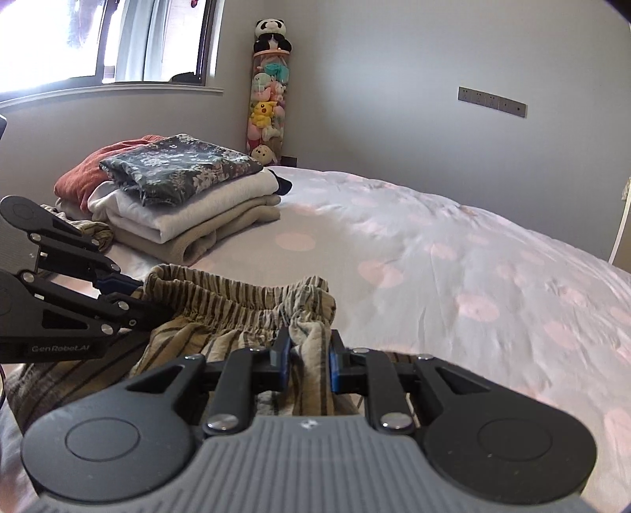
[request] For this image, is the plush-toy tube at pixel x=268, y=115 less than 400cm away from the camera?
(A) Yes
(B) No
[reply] A
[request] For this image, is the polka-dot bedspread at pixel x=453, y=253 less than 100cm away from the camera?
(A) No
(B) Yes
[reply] B
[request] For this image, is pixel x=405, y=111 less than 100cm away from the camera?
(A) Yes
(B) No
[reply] B
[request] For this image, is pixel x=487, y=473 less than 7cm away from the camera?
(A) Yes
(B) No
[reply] A
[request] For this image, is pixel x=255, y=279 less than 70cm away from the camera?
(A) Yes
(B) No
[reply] A
